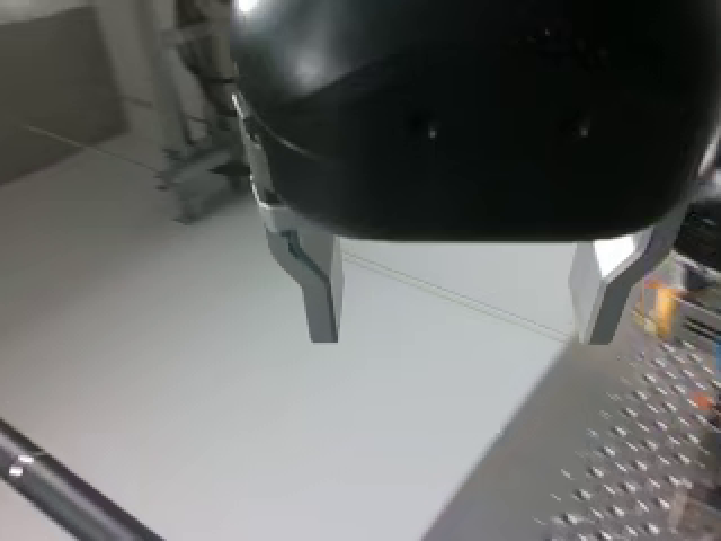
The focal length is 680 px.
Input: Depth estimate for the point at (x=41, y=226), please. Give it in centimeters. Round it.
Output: 206 cm.
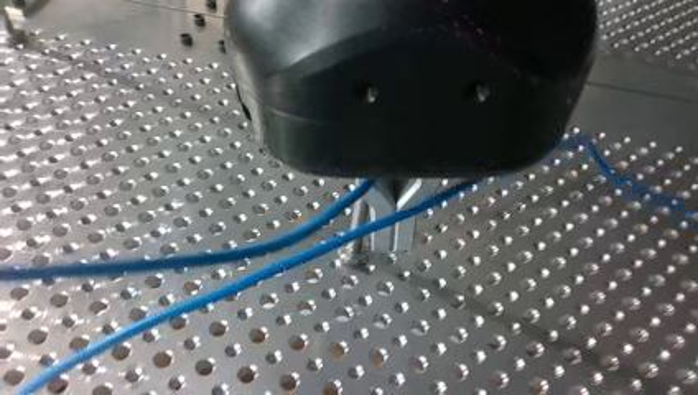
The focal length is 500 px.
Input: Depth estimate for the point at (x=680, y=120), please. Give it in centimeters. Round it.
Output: 41 cm.
